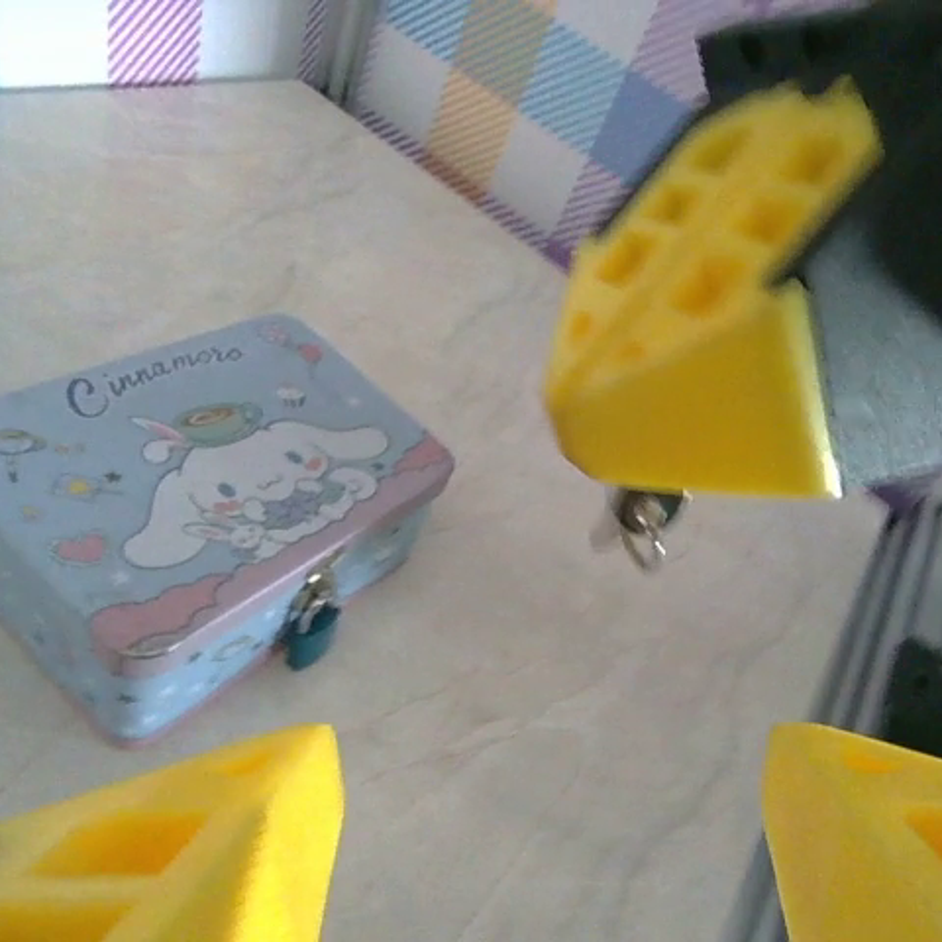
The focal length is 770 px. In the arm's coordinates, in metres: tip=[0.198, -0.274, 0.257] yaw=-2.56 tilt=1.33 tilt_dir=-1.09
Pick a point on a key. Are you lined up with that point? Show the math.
Key: pixel (646, 526)
Spot straight below the gripper: below the picture
Error right in the picture ~ 0.018 m
Error up in the picture ~ 0.048 m
Picture right, in the arm's axes = (cos(yaw), sin(yaw)) = (cos(-2.56), sin(-2.56)) = (-0.836, -0.549)
Picture up, in the arm's axes = (-sin(yaw), cos(yaw)) = (0.549, -0.836)
Move = error right * picture right + error up * picture up = 0.018 * (-0.836, -0.549) + 0.048 * (0.549, -0.836) = (0.011, -0.050) m
Goal = tip + move = (0.198, -0.274) + (0.011, -0.050) = (0.209, -0.324) m
Length of the move = sqrt(0.011**2 + (-0.050)**2) = 0.051 m
Lined up (within 0.02 m)? 0.051 >= 0.02, so no
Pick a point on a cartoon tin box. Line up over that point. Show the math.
Cartoon tin box: pixel (185, 530)
Spot straight below the gripper: below the picture
Error right in the picture ~ -0.081 m
Error up in the picture ~ 0.156 m
Picture right, in the arm's axes = (cos(yaw), sin(yaw)) = (cos(-2.56), sin(-2.56)) = (-0.836, -0.549)
Picture up, in the arm's axes = (-sin(yaw), cos(yaw)) = (0.549, -0.836)
Move = error right * picture right + error up * picture up = -0.081 * (-0.836, -0.549) + 0.156 * (0.549, -0.836) = (0.153, -0.086) m
Goal = tip + move = (0.198, -0.274) + (0.153, -0.086) = (0.351, -0.360) m
Length of the move = sqrt(0.153**2 + (-0.086)**2) = 0.176 m
Lined up already (within 0.02 m)? 0.176 >= 0.02, so no
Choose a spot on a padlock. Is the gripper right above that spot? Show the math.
Padlock: pixel (309, 628)
Spot straight below the gripper: below the picture
Error right in the picture ~ -0.027 m
Error up in the picture ~ 0.160 m
Picture right, in the arm's axes = (cos(yaw), sin(yaw)) = (cos(-2.56), sin(-2.56)) = (-0.836, -0.549)
Picture up, in the arm's axes = (-sin(yaw), cos(yaw)) = (0.549, -0.836)
Move = error right * picture right + error up * picture up = -0.027 * (-0.836, -0.549) + 0.160 * (0.549, -0.836) = (0.110, -0.119) m
Goal = tip + move = (0.198, -0.274) + (0.110, -0.119) = (0.308, -0.393) m
Length of the move = sqrt(0.110**2 + (-0.119)**2) = 0.162 m
Lined up (within 0.02 m)? 0.162 >= 0.02, so no
